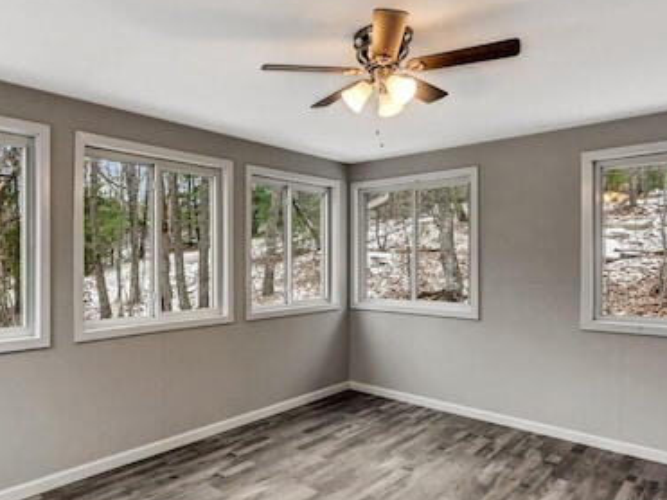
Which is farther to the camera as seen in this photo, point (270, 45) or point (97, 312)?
point (97, 312)

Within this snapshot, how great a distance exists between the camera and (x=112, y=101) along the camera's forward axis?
315 centimetres

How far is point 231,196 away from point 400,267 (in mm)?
2033

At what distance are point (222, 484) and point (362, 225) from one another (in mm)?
3175

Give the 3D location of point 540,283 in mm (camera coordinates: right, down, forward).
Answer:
(1660, 271, 4465)

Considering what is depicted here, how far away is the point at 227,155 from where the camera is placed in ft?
13.6

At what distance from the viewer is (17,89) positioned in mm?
2748

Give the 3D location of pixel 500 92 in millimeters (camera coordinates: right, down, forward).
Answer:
(1025, -1002, 3362)

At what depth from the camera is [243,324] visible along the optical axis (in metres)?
4.30

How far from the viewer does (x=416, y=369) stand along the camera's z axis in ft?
16.8

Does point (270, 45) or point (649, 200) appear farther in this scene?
point (649, 200)

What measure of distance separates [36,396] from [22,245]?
0.94m

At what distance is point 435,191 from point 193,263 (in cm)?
250

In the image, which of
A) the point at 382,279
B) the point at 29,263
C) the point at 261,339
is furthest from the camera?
the point at 382,279

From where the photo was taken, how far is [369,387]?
17.8 ft

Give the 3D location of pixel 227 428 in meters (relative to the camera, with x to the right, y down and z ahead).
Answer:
(-0.91, 1.49, 4.10)

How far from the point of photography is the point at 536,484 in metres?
3.48

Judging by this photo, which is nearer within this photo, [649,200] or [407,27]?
[407,27]

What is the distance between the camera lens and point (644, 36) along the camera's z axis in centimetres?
263

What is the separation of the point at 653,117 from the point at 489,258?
155 cm

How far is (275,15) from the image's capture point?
215 centimetres

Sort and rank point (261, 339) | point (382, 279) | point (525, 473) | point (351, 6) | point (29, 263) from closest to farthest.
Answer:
point (351, 6)
point (29, 263)
point (525, 473)
point (261, 339)
point (382, 279)

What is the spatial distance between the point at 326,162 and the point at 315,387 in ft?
7.60
